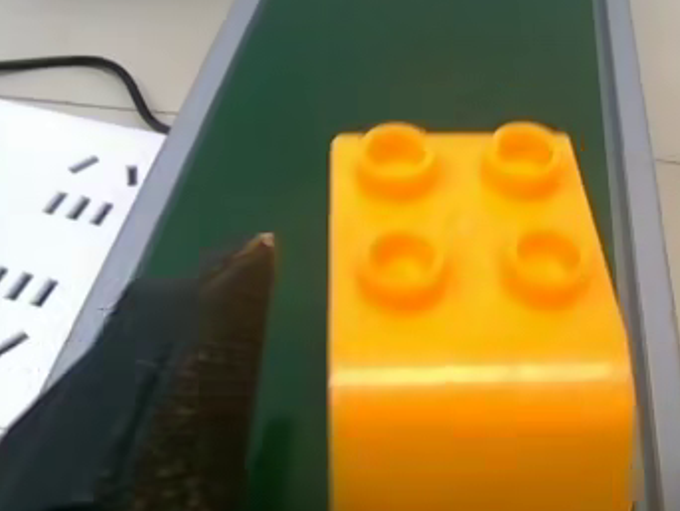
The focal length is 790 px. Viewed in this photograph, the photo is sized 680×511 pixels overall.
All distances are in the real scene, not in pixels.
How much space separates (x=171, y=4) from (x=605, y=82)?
0.704 ft

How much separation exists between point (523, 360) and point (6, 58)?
28.0 centimetres

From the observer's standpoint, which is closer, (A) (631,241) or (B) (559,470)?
(B) (559,470)

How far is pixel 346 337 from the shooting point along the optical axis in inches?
3.22

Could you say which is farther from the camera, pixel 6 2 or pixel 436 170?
pixel 6 2

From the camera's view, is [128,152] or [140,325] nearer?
[140,325]

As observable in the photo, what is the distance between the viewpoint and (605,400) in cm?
7.6

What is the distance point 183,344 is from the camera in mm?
78

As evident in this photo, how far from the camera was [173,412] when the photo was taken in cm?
7.3

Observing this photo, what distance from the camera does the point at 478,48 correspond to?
0.570 ft

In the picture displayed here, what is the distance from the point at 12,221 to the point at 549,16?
0.471 ft

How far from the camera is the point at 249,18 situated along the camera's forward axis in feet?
0.61

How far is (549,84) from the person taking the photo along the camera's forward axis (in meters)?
0.16

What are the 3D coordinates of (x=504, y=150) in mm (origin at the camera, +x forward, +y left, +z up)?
(96, -20, 13)

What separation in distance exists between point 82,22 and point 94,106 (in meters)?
0.05

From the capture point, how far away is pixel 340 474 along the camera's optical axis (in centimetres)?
8.2

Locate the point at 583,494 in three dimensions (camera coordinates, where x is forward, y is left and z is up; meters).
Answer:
(0.081, -0.025, -0.025)

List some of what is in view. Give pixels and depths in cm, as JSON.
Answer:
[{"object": "block", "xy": [472, 354], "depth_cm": 7.9}]
